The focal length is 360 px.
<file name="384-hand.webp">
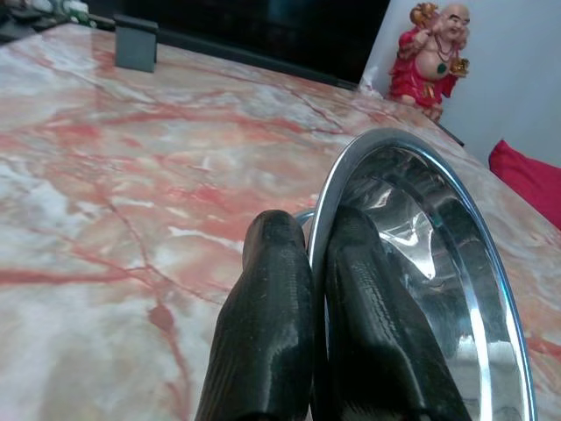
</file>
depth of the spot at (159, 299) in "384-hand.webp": 25.2 centimetres
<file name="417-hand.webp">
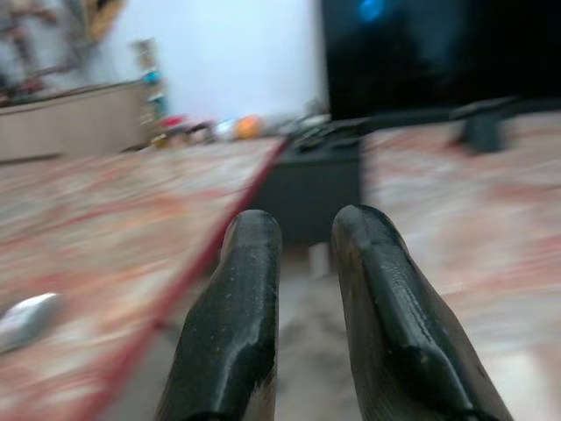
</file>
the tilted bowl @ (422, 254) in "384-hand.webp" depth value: 17.8 centimetres
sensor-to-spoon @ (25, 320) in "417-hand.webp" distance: 35.9 centimetres
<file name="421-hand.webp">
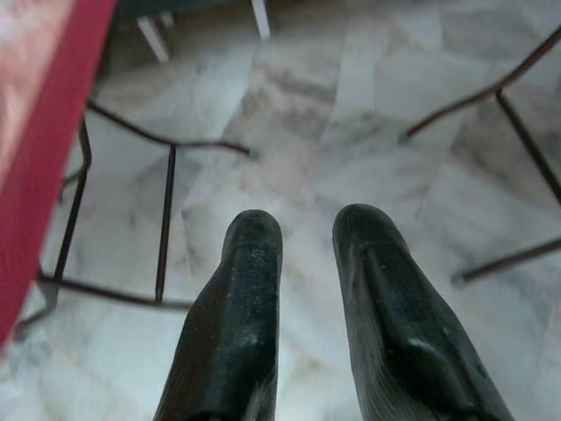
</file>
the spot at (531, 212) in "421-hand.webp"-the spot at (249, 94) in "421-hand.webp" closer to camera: The spot at (531, 212) in "421-hand.webp"
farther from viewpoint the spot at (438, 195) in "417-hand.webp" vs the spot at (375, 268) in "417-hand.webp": The spot at (438, 195) in "417-hand.webp"
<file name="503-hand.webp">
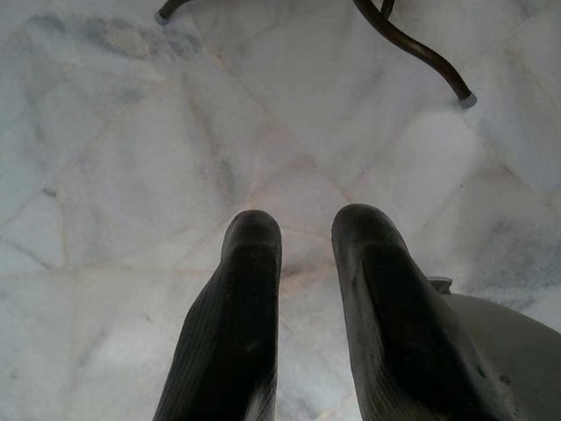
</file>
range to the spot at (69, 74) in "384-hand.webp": 54.3 centimetres
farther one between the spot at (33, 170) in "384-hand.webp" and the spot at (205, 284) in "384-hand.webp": The spot at (33, 170) in "384-hand.webp"
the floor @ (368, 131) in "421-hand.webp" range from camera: 102.9 centimetres
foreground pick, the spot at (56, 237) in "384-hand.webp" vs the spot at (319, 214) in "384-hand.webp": The spot at (319, 214) in "384-hand.webp"
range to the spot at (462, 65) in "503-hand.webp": 68.2 centimetres
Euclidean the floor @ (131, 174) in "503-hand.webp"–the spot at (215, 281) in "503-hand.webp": 70.4 centimetres
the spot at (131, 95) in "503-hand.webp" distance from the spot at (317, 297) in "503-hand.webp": 55.4 centimetres
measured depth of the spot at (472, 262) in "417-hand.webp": 33.7 centimetres
